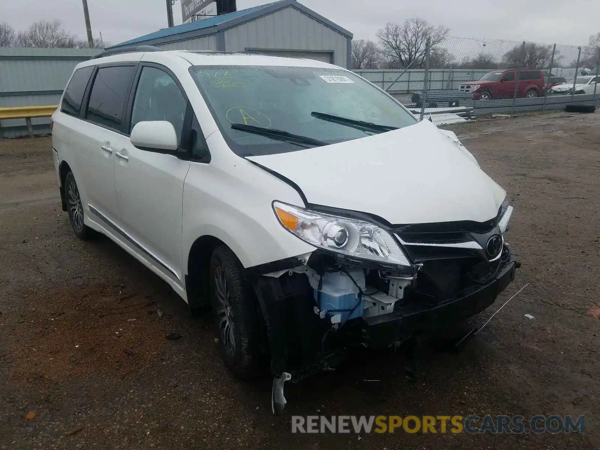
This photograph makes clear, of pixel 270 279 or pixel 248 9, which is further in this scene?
pixel 248 9

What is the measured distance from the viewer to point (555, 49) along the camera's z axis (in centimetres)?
1953

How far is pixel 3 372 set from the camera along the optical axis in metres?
3.08

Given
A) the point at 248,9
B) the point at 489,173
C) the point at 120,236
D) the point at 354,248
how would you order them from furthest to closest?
the point at 248,9
the point at 489,173
the point at 120,236
the point at 354,248

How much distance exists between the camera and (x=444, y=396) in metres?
2.78

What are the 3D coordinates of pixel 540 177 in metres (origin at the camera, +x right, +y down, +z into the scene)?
(3.96, -0.79, 8.04)

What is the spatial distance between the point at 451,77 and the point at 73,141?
60.6ft

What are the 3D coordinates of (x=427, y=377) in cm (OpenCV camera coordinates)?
(78, 92, 296)

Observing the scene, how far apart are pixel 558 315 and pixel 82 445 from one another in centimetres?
325

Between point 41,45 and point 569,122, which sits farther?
point 41,45

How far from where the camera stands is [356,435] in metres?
2.52

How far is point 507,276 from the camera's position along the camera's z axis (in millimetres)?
2826

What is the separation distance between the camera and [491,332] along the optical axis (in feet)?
11.2

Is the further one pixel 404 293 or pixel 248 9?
pixel 248 9

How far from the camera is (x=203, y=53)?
3.73m

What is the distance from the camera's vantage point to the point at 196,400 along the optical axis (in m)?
2.80

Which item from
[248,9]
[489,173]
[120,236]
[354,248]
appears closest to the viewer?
[354,248]

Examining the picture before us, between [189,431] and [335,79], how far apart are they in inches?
108

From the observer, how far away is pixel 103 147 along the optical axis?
412 centimetres

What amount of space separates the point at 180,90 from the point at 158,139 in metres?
0.48

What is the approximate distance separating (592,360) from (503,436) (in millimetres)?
1024

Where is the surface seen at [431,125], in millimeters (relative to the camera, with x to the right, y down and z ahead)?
(1012, -767, 3744)

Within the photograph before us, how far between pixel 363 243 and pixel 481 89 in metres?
18.2
